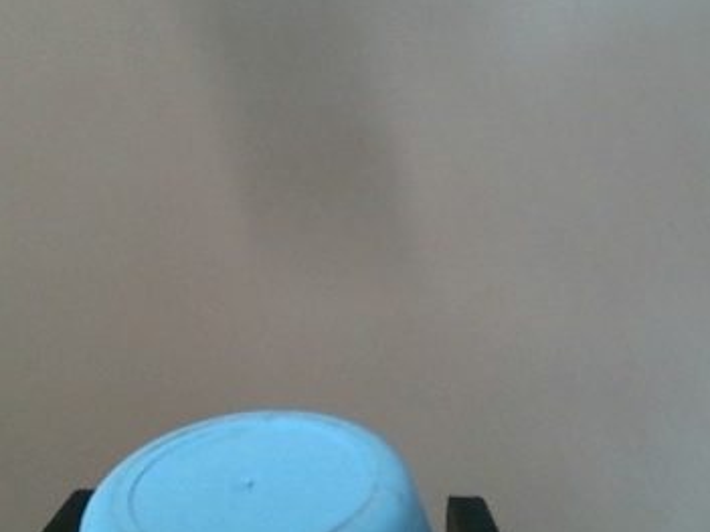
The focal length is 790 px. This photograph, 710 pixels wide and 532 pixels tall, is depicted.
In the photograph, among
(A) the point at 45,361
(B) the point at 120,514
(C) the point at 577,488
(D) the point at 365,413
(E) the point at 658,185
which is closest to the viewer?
(B) the point at 120,514

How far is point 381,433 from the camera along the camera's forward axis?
403 mm

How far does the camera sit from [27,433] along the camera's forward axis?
0.465 meters

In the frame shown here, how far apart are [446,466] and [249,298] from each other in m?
0.132

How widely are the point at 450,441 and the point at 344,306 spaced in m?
0.085

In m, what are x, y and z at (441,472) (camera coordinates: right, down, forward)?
(0.043, 0.103, 0.396)

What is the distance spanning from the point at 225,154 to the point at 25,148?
12.6cm

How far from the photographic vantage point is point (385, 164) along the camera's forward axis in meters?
0.385

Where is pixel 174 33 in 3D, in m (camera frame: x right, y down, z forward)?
(-0.095, -0.122, 0.408)

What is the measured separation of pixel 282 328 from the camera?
16.16 inches

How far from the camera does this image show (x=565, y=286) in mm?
369

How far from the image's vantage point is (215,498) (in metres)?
0.125

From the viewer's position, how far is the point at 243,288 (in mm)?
414

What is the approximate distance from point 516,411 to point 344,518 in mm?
277

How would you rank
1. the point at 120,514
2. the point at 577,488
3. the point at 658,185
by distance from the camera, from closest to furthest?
the point at 120,514, the point at 658,185, the point at 577,488

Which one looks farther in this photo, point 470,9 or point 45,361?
point 45,361

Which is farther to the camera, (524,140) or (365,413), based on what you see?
(365,413)

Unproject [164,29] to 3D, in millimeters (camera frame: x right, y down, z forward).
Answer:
(-100, -125, 409)

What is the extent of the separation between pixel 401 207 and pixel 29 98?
224mm

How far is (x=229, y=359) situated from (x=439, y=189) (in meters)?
0.145

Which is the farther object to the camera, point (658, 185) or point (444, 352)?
point (444, 352)

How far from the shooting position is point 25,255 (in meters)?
0.450

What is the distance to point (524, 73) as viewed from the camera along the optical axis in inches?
14.26
